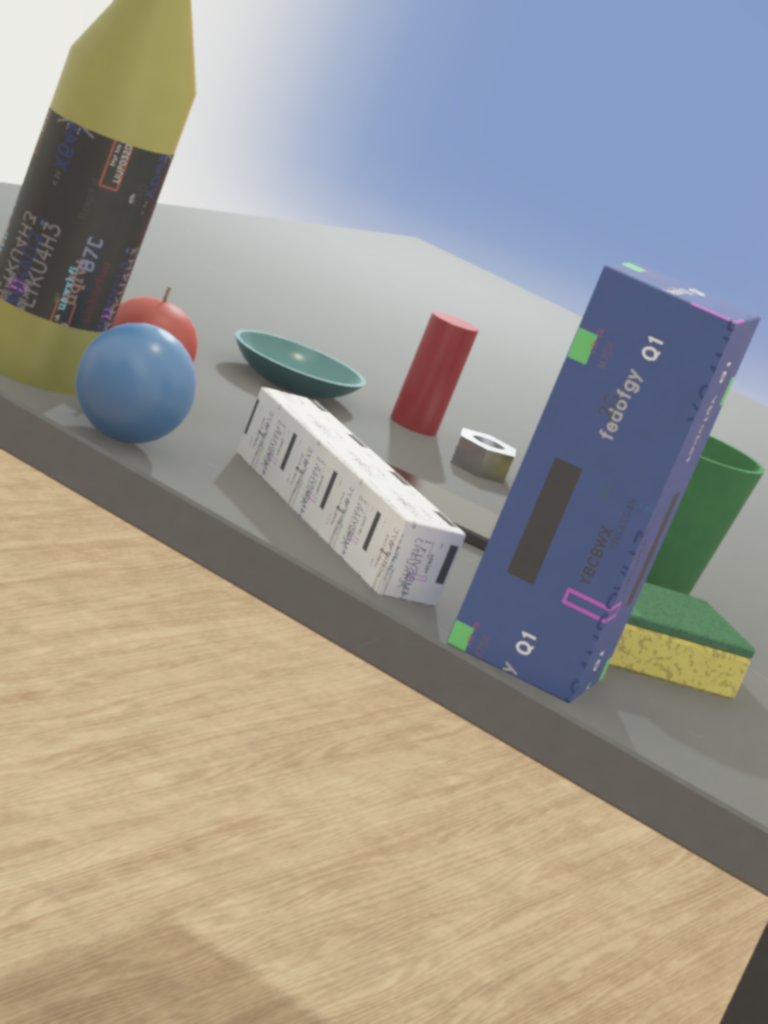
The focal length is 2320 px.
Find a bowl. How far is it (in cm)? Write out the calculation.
Location: (300, 359)
Endpoints: (238, 344), (354, 391)
Apparent size = √((354 - 238)² + (391 - 344)²) = 125 px
Actual size ≈ 8.4 cm
Depth = focal length · actual size / apparent size = 2320 · 8.4 / 125 = 155.9 cm
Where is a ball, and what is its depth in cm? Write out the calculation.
Location: (135, 383)
Endpoints: (82, 410), (189, 356)
Apparent size = √((189 - 82)² + (410 - 356)²) = 120 px
Actual size ≈ 6.6 cm
Depth = focal length · actual size / apparent size = 2320 · 6.6 / 120 = 127.6 cm
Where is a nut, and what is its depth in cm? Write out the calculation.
Location: (483, 456)
Endpoints: (456, 445), (509, 467)
Apparent size = √((509 - 456)² + (467 - 445)²) = 57 px
Actual size ≈ 3.9 cm
Depth = focal length · actual size / apparent size = 2320 · 3.9 / 57 = 158.7 cm
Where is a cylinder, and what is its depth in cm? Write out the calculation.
Location: (434, 373)
Endpoints: (411, 430), (457, 317)
Apparent size = √((457 - 411)² + (430 - 317)²) = 122 px
Actual size ≈ 8.4 cm
Depth = focal length · actual size / apparent size = 2320 · 8.4 / 122 = 159.7 cm
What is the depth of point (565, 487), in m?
1.140
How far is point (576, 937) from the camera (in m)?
3.393
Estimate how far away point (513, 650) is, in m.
1.158
